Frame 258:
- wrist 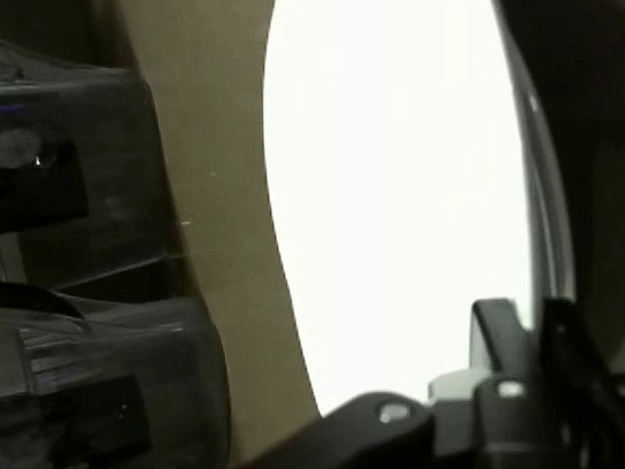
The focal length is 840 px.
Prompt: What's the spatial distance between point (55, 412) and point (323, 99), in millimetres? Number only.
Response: 374

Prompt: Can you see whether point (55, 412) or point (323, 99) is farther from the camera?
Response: point (55, 412)

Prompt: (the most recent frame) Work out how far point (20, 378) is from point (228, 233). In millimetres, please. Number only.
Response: 171

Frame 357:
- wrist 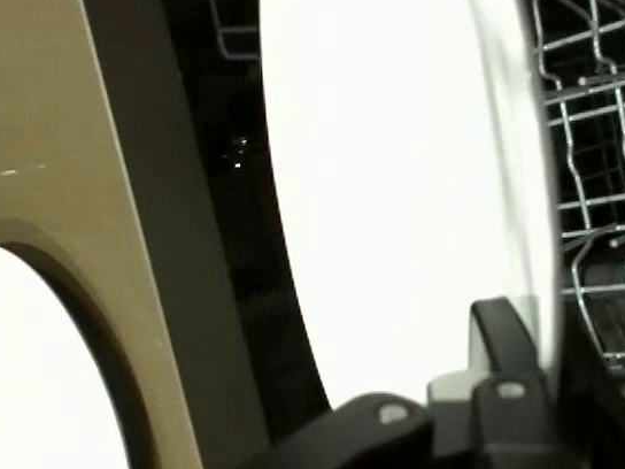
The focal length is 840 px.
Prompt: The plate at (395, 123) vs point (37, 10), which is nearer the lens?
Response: plate at (395, 123)

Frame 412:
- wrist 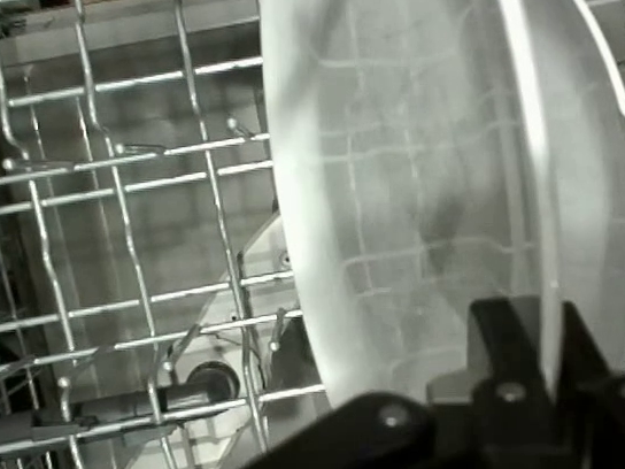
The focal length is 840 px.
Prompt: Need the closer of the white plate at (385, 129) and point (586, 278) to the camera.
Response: white plate at (385, 129)

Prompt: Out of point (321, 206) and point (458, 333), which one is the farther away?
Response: point (321, 206)

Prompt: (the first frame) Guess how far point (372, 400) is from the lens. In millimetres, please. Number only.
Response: 125

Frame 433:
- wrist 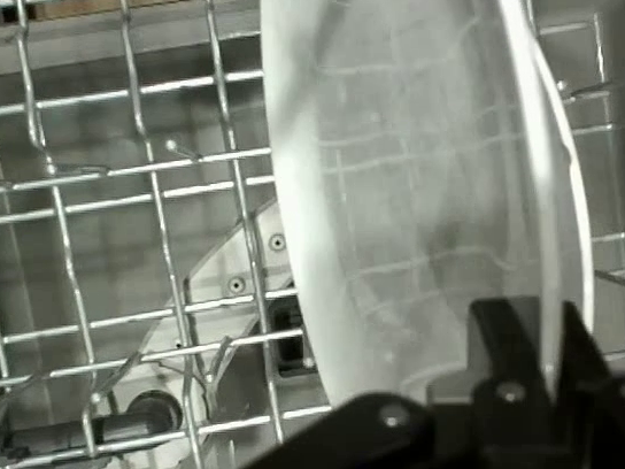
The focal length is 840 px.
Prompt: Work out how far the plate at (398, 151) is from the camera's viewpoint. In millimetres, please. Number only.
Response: 227

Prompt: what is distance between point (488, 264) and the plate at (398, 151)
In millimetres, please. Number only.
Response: 48

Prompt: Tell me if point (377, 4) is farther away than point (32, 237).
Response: no

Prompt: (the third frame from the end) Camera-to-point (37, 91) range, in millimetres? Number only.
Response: 410

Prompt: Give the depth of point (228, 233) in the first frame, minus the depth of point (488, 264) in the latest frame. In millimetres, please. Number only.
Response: 328

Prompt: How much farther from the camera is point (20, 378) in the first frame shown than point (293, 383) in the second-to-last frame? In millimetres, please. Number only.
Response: 92

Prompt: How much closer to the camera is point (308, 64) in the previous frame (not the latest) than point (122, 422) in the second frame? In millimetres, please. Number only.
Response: 124

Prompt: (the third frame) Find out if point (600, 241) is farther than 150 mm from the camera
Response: yes

